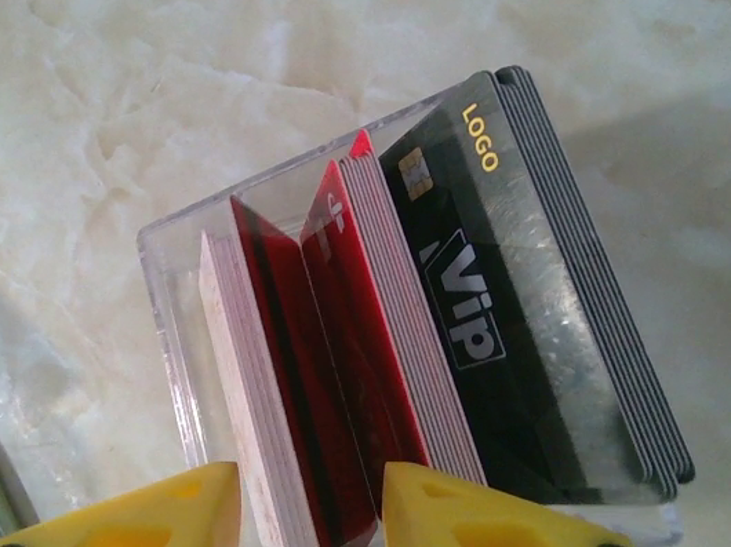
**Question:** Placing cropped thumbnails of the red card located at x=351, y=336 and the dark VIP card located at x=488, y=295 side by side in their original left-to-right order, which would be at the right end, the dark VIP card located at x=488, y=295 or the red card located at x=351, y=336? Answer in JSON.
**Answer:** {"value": "the dark VIP card"}

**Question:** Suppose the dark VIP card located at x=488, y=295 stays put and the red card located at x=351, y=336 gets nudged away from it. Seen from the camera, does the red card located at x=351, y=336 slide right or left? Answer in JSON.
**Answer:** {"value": "left"}

